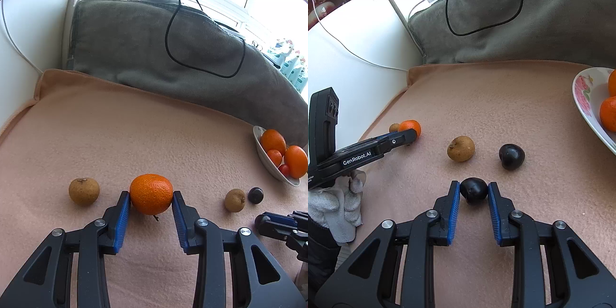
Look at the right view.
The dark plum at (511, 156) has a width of 2.3 centimeters.
